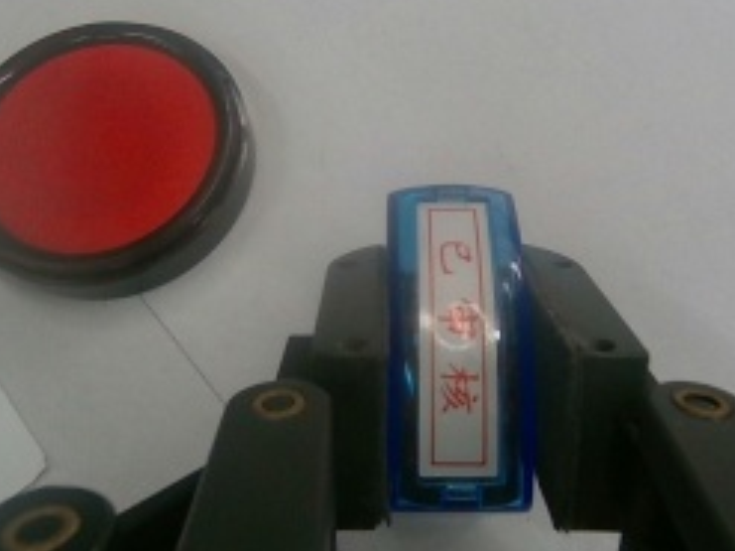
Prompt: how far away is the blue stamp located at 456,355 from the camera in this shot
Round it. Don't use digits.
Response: nine centimetres

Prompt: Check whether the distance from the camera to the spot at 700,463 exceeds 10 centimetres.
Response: no

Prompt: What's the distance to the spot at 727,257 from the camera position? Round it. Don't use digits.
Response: fifteen centimetres

